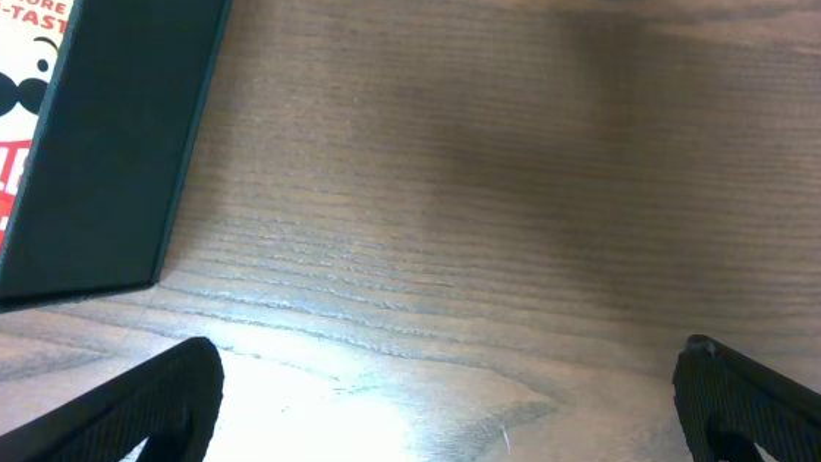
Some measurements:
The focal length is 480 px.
- need to line the fingers up with the box at (x=91, y=216), which way, left or right?
- Left.
- How far should I advance the hand so its fingertips are level with the box at (x=91, y=216)? Roughly is fine.
- About 7cm.
